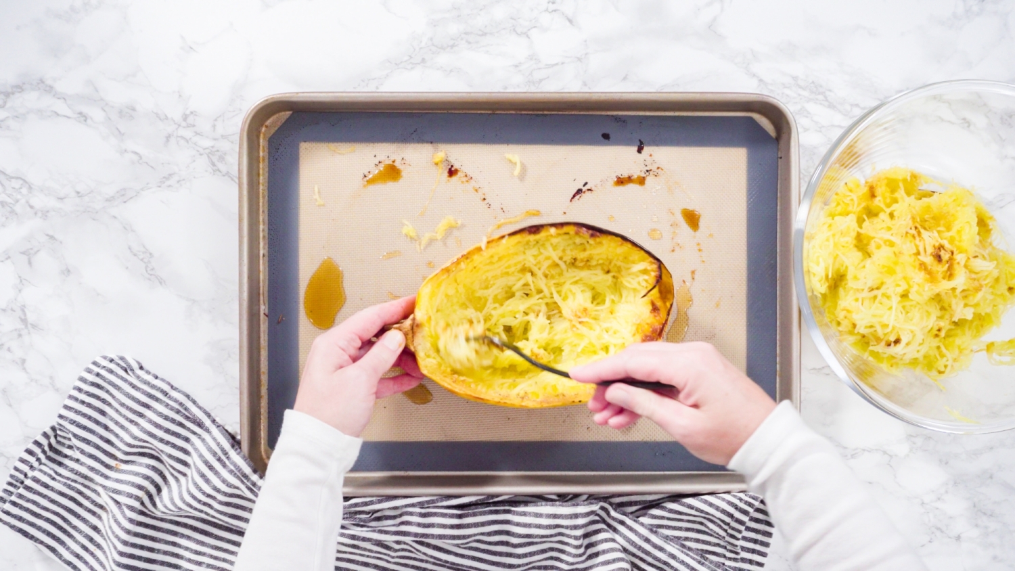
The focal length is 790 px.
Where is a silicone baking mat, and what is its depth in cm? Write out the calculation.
Position in the image: (487, 198)
Edge pixels: (268, 263), (775, 247)
Size in pixels = sqrt((775 - 268)**2 + (263 - 247)**2) = 507 px
Actual size ~ 42.8 cm
Distance from the camera = focal length * actual size / size in pixels = 790 * 42.8 / 507 = 66.7 cm
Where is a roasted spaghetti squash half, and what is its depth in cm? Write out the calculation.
Position in the image: (537, 312)
Edge pixels: (411, 349), (669, 272)
Size in pixels = sqrt((669 - 411)**2 + (349 - 272)**2) = 269 px
Actual size ~ 20.9 cm
Distance from the camera = focal length * actual size / size in pixels = 790 * 20.9 / 269 = 61.4 cm
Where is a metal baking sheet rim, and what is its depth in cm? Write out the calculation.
Position in the image: (507, 105)
Edge pixels: (243, 295), (791, 255)
Size in pixels = sqrt((791 - 243)**2 + (295 - 255)**2) = 549 px
Actual size ~ 45.8 cm
Distance from the camera = focal length * actual size / size in pixels = 790 * 45.8 / 549 = 65.9 cm
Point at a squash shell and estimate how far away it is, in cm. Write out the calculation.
Position in the image: (566, 386)
Edge pixels: (415, 354), (671, 279)
Size in pixels = sqrt((671 - 415)**2 + (354 - 279)**2) = 267 px
Actual size ~ 20.0 cm
Distance from the camera = focal length * actual size / size in pixels = 790 * 20.0 / 267 = 59.2 cm
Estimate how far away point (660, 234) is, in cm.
66.9
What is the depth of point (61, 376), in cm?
70.4
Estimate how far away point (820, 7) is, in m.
0.697
